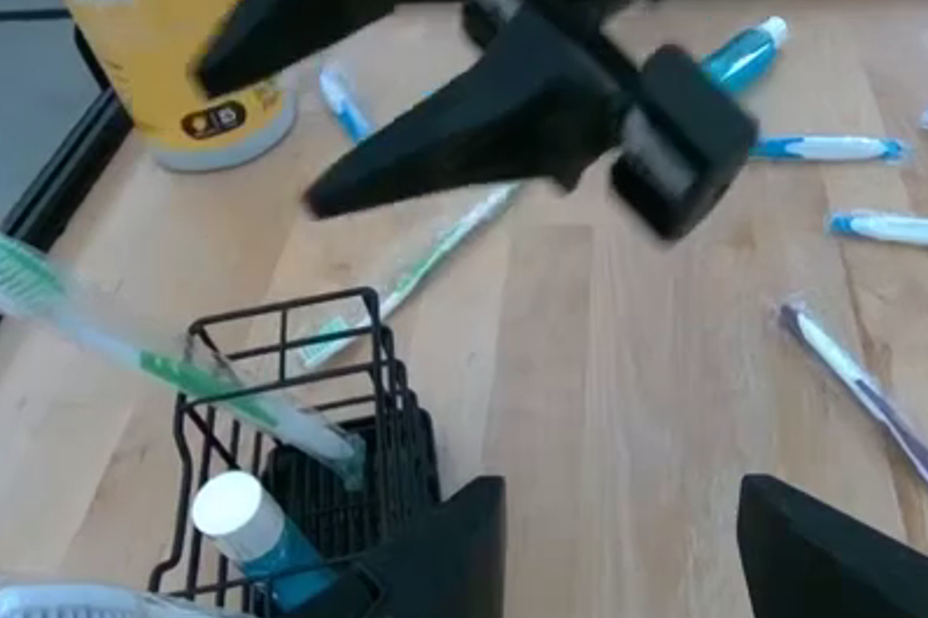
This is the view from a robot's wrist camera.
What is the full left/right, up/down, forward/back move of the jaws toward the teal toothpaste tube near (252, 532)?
Left: 103 mm, down: 74 mm, forward: 107 mm.
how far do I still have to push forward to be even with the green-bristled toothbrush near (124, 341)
131 mm.
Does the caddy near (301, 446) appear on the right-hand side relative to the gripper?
No.
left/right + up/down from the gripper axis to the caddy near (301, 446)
Left: 115 mm, down: 83 mm.
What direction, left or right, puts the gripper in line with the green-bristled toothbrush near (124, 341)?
Left.
